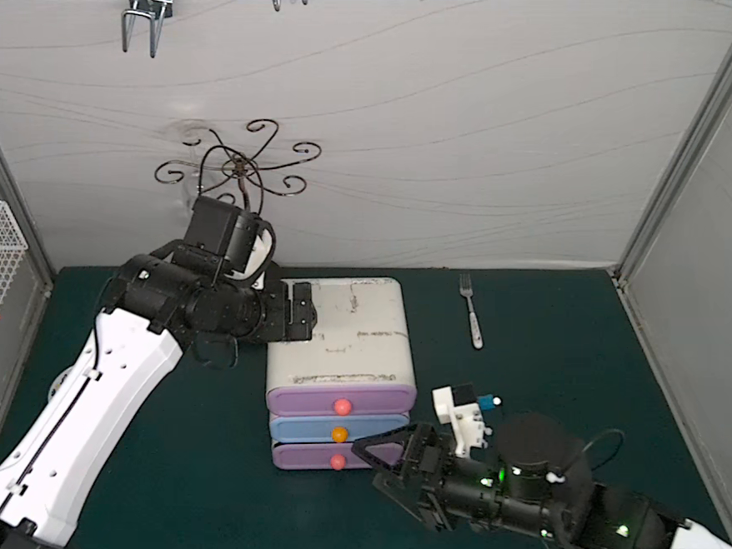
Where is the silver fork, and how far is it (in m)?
(463, 281), 1.218 m
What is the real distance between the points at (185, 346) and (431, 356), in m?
0.43
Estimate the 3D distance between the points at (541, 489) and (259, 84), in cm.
73.0
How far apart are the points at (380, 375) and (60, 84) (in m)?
0.67
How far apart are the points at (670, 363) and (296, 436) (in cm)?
75.2
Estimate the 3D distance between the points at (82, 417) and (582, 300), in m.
1.03
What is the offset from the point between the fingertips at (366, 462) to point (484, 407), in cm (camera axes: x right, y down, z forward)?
12.6, -6.3, -1.6
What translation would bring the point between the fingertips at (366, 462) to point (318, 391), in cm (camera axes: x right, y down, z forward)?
-5.3, -6.6, 12.2
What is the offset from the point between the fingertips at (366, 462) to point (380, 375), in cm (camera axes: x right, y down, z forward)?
2.9, -8.7, 12.2
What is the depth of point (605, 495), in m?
0.54
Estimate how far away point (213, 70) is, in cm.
92.9
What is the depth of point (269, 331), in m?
0.67
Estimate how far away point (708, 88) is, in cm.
97.5
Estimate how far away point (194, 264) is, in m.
0.56
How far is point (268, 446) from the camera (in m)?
0.92
